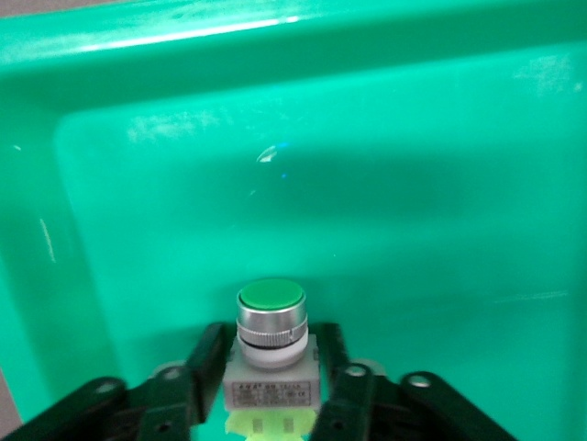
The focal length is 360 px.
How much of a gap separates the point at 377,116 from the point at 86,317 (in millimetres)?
143

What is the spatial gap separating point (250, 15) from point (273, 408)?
0.438 feet

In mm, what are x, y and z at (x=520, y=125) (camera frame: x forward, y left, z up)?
(134, -85, 38)

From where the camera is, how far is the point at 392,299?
15.3 cm

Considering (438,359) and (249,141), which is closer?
(249,141)

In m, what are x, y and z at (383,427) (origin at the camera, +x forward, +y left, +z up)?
(0.106, -0.026, -0.061)

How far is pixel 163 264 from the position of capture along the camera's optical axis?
148mm

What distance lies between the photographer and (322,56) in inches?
4.62

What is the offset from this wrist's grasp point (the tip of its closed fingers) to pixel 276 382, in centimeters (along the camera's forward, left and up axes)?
(-3.4, -0.3, 0.4)

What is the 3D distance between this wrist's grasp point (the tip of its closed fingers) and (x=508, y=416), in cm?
11.6

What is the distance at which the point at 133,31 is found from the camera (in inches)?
3.96

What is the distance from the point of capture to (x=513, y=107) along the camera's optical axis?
13.2 cm

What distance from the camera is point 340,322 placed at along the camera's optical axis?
156 millimetres

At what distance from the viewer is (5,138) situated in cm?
11.9

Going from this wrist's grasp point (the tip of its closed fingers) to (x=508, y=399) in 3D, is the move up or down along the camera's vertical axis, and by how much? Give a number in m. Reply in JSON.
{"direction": "down", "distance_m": 0.020}

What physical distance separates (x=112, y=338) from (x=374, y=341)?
0.382ft

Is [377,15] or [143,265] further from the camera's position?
[143,265]

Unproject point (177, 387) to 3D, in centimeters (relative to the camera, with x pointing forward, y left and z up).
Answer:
(10.9, 3.7, -5.0)

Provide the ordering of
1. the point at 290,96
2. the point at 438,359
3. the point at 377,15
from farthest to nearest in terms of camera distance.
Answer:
the point at 438,359 → the point at 290,96 → the point at 377,15

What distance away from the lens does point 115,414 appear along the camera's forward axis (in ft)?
0.341

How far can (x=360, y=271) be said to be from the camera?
0.491 ft

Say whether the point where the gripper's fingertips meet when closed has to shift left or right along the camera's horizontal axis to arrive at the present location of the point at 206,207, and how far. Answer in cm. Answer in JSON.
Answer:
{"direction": "left", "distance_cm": 2.5}

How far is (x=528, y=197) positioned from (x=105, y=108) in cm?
16.7

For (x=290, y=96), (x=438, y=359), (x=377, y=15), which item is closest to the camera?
(x=377, y=15)

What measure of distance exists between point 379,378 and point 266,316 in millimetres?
44

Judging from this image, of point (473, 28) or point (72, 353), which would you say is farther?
point (72, 353)

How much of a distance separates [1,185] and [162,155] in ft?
0.174
